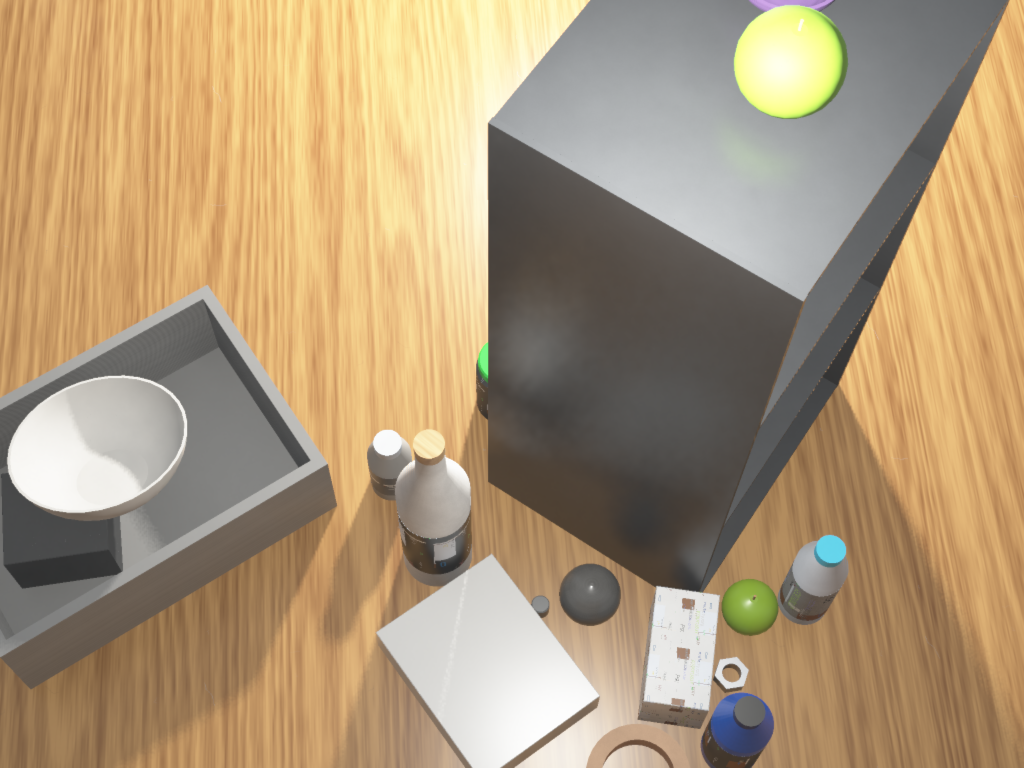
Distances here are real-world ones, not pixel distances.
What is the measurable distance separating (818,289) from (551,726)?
55.1 centimetres

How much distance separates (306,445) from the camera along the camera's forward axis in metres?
1.72

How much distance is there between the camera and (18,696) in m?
1.71

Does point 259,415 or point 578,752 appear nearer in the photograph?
point 578,752

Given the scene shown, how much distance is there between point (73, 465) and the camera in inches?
68.38

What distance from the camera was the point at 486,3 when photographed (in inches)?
83.78

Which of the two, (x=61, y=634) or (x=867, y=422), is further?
(x=867, y=422)

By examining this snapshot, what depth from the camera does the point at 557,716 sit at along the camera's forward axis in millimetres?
1664

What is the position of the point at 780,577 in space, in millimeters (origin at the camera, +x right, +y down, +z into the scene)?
(297, 214, 1783)

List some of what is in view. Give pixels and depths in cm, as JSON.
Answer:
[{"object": "bowl", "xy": [98, 448], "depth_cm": 175.1}, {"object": "ball", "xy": [590, 594], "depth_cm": 170.4}]

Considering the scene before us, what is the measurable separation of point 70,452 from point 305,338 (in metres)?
0.31

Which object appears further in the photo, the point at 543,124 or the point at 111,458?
the point at 111,458

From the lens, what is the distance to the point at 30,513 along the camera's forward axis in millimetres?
1720

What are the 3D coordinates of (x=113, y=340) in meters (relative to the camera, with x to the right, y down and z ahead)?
(-0.436, -0.048, 1.767)

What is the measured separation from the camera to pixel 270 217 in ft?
6.49

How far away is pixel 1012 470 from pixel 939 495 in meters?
0.09

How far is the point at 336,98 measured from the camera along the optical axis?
2058mm

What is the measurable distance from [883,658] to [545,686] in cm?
37.3
